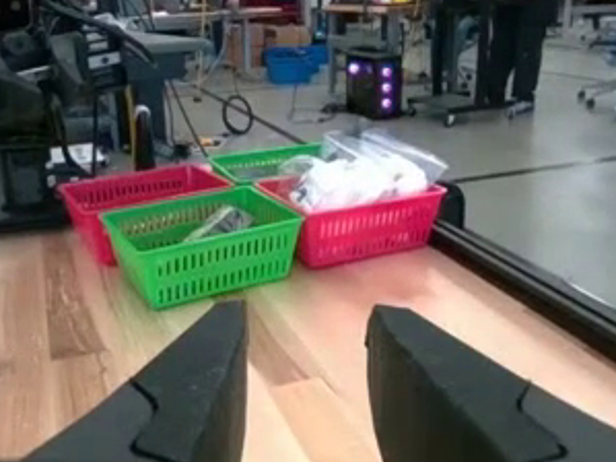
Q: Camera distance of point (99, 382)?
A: Point (99, 382) sits 43.6cm from the camera.
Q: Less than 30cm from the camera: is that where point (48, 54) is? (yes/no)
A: no
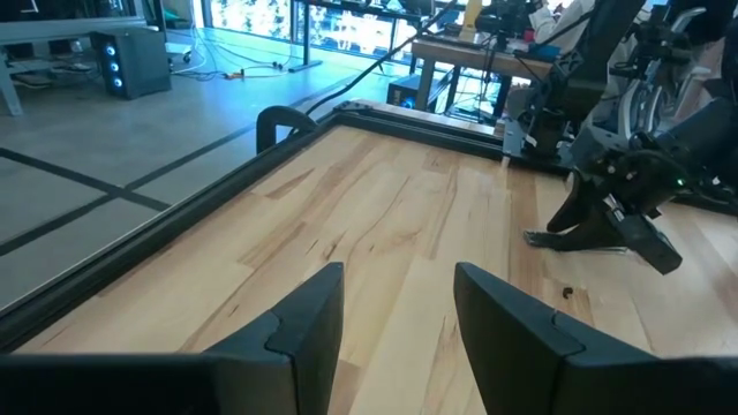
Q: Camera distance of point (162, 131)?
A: Point (162, 131) sits 265.4cm from the camera.
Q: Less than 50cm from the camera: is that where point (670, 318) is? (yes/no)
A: yes
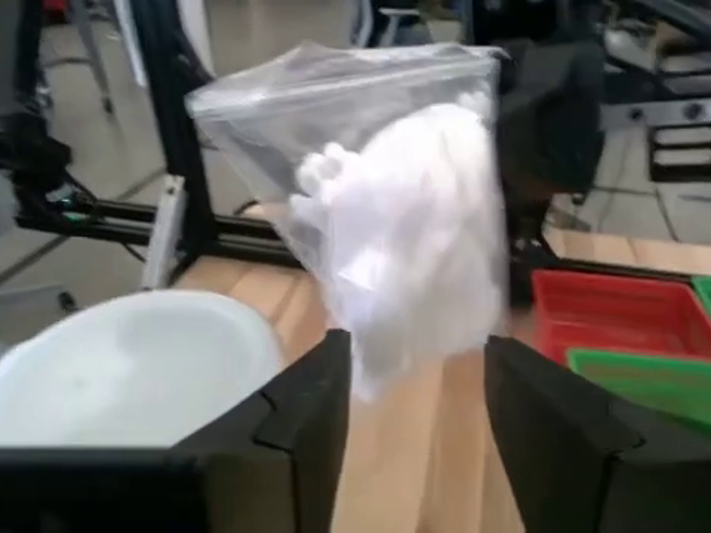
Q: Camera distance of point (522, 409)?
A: Point (522, 409) sits 8.2cm from the camera.
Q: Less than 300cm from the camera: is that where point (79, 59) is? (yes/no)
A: no
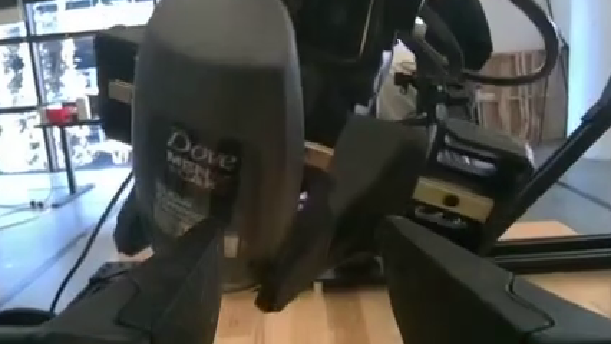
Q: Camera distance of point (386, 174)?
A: Point (386, 174) sits 16.5cm from the camera.
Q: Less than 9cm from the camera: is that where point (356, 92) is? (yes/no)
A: no
